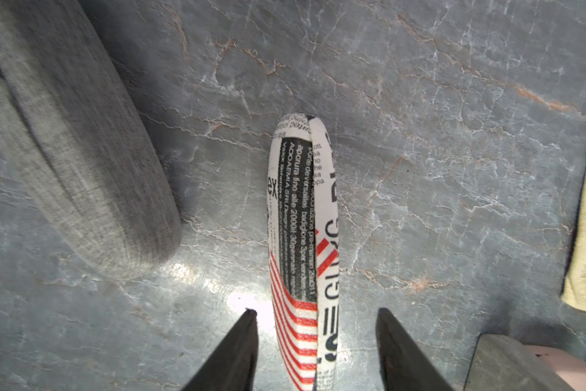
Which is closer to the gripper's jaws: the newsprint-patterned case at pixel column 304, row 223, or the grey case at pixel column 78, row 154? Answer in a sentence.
The newsprint-patterned case, it's closer.
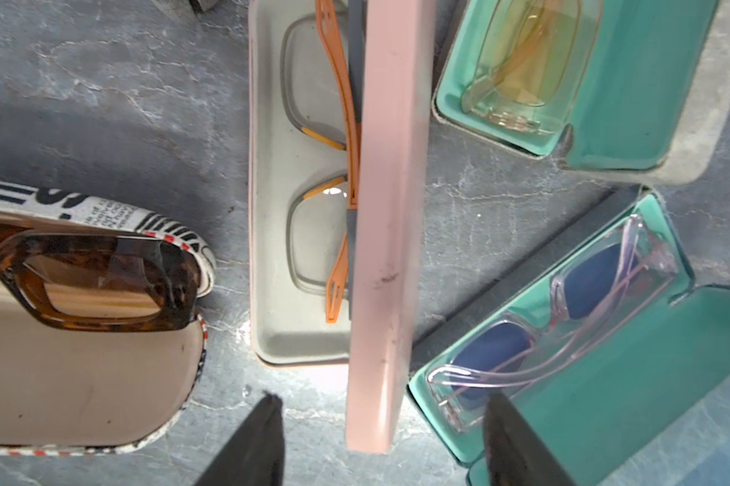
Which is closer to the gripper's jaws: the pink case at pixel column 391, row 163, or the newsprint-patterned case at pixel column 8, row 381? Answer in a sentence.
The pink case, it's closer.
